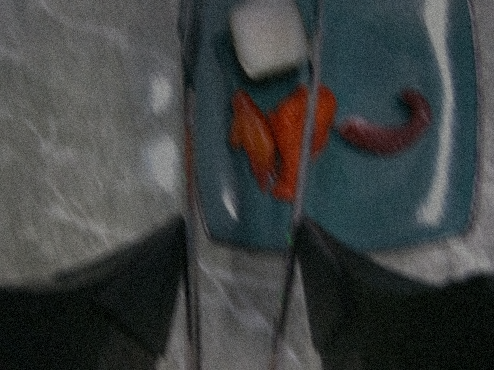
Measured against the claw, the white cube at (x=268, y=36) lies right.
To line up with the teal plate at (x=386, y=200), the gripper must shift right.
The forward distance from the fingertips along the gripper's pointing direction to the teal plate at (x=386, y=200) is 4 centimetres.
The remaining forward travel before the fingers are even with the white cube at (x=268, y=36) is 9 centimetres.
